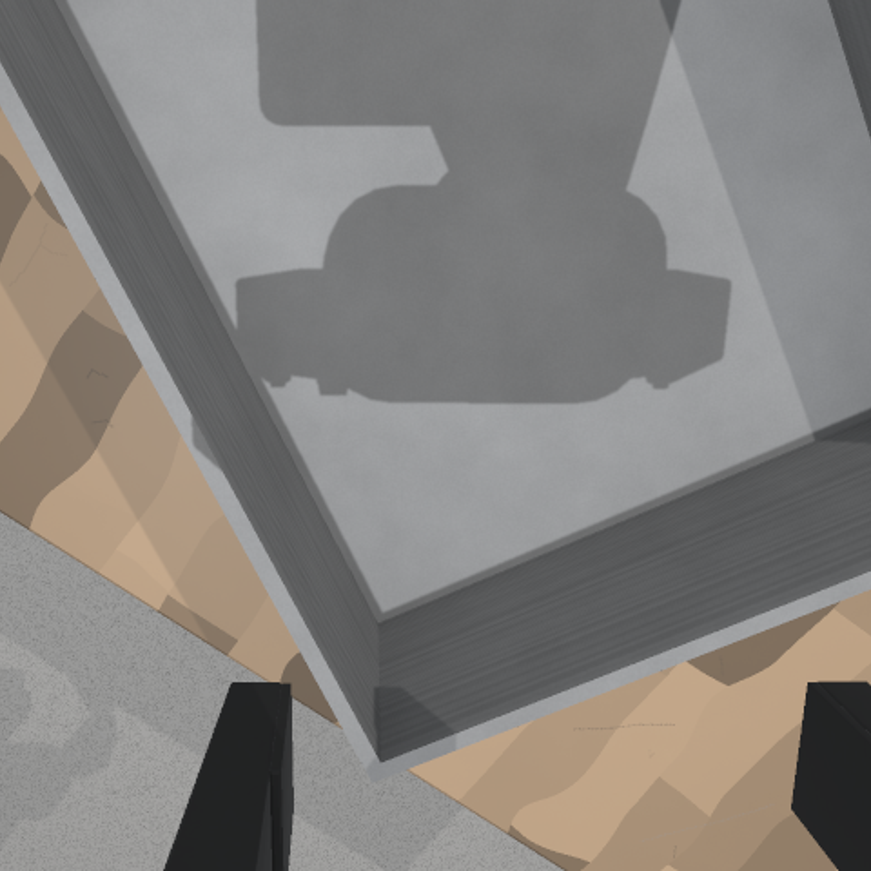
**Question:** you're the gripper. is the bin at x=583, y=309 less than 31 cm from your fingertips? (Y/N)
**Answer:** Y

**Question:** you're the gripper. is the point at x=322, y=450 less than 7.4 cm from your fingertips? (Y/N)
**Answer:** N

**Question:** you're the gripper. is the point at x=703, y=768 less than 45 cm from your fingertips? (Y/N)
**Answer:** Y

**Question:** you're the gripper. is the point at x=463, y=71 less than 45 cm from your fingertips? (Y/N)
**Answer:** Y

